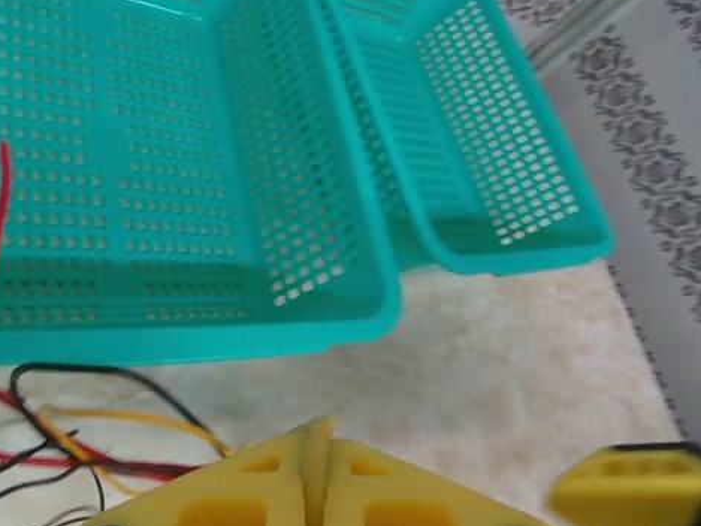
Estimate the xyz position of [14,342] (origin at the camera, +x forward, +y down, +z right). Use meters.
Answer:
(0.213, 0.030, -0.127)

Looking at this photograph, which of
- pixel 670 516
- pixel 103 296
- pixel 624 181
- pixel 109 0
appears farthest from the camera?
pixel 624 181

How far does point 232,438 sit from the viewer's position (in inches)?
14.18

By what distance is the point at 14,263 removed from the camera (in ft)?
1.047

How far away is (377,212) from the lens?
0.361 m

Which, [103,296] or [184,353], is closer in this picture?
[184,353]

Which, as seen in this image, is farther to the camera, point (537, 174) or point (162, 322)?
point (537, 174)

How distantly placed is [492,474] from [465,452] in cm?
3.1

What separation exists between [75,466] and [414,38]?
0.548 m

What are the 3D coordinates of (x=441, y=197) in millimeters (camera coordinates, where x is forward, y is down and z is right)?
(582, -64, 88)

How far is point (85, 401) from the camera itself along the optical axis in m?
0.317

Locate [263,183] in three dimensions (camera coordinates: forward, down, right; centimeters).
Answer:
(42.1, -5.8, -6.3)

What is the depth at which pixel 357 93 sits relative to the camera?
0.401 metres

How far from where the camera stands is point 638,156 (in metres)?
0.777

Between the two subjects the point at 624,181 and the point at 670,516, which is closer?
the point at 670,516

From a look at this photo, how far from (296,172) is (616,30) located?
61.2 cm

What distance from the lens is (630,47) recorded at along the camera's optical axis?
0.786m

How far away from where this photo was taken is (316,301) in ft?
1.222

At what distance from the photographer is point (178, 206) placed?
0.402 m

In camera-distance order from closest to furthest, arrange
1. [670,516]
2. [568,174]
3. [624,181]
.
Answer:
[670,516]
[568,174]
[624,181]

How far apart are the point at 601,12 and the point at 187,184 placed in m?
0.654

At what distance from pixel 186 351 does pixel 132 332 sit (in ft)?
0.081

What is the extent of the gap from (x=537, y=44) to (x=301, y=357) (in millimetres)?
659
